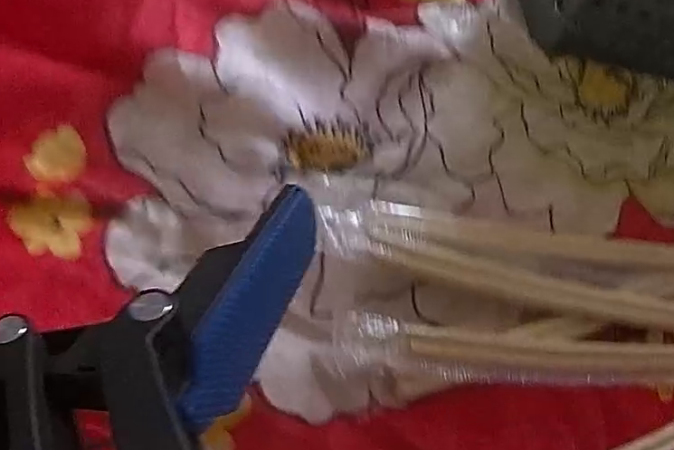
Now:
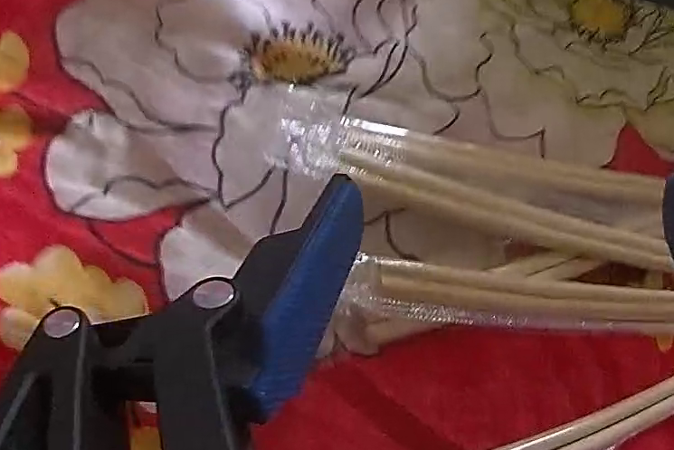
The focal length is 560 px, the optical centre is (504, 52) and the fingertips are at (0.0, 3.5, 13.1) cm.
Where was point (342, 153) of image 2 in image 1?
[372, 233]
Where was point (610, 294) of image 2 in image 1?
[614, 351]
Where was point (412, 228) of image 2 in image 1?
[436, 299]
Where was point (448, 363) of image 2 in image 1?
[468, 416]
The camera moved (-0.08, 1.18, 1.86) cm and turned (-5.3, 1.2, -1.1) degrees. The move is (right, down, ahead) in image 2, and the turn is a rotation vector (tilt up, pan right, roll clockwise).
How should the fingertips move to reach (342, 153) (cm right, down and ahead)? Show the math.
In image 1: (372, 233)
Lens distortion: too large to triangulate
Depth ≈ 14.2 cm
Right of the camera ≈ -4.3 cm
Down from the camera ≈ 2.7 cm
From the fingertips = (right, down, depth) - fingertips = (-4.3, 2.7, 14.2) - (0.0, 3.5, 13.1) = (-4.3, -0.8, 1.1) cm
Is that point where the fingertips would close? maybe
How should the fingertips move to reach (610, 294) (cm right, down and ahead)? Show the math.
In image 1: (614, 351)
Lens distortion: too large to triangulate
Depth ≈ 15.5 cm
Right of the camera ≈ 3.2 cm
Down from the camera ≈ 7.3 cm
From the fingertips = (right, down, depth) - fingertips = (3.2, 7.3, 15.5) - (0.0, 3.5, 13.1) = (3.2, 3.8, 2.4) cm
Is that point where the fingertips would close? no
